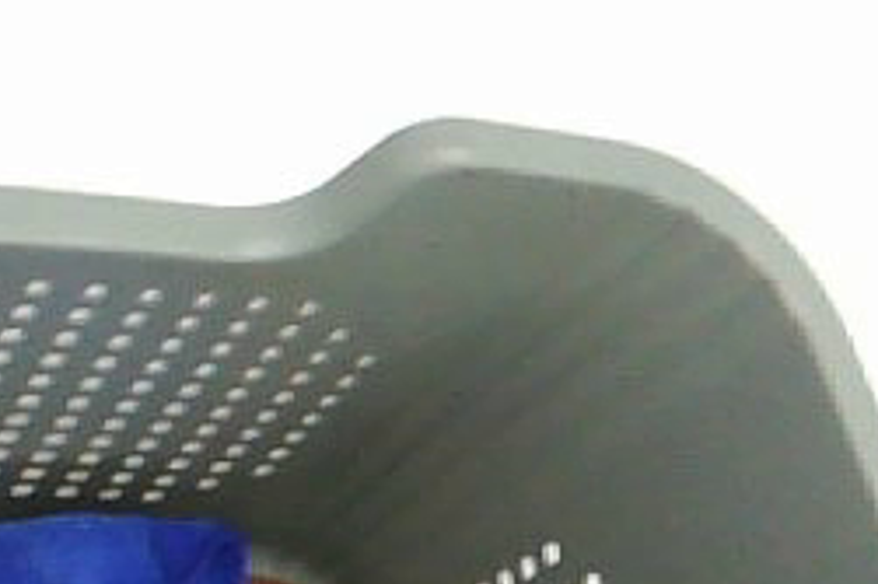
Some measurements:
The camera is 0.411 m above the work surface.
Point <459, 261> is 0.160 m above the work surface.
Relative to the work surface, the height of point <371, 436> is 0.084 m.
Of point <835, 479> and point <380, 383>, point <835, 479> is higher.
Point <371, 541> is 0.048 m above the work surface.
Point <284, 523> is 0.034 m above the work surface.
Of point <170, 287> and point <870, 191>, point <870, 191> is lower.
